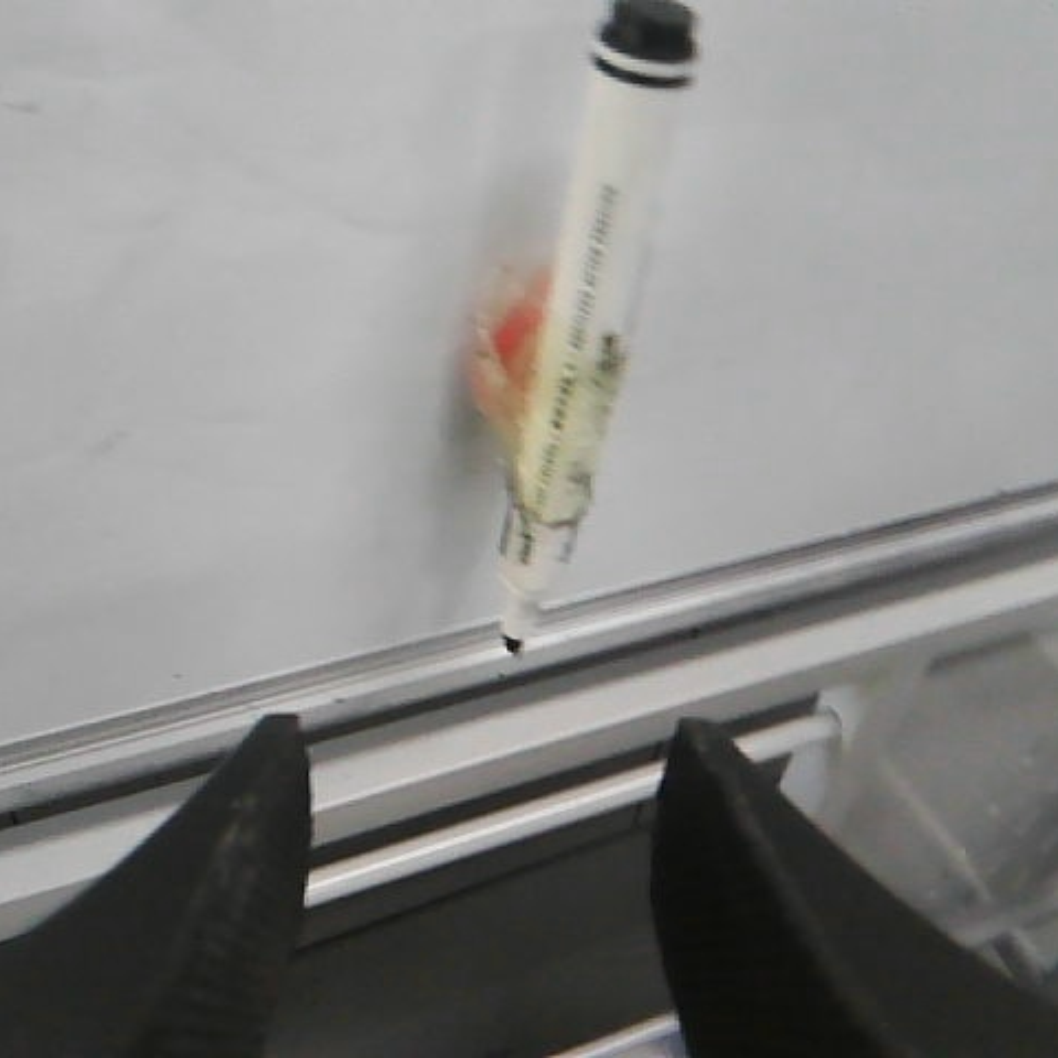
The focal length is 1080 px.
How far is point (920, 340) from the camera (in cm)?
24.7
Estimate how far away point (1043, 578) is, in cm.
36.7
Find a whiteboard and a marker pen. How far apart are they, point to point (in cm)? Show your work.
Whiteboard: pixel (139, 265), depth ≈ 15.7 cm
Marker pen: pixel (644, 49), depth ≈ 15.3 cm
Offset across the image ≈ 7.8 cm
Depth offset = 15.7 − 15.3 = 0.4 cm
Straight-line distance = √(offset across the image² + depth offset²) = √(7.8² + 0.4²) = 7.8 cm
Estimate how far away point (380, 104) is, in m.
0.156
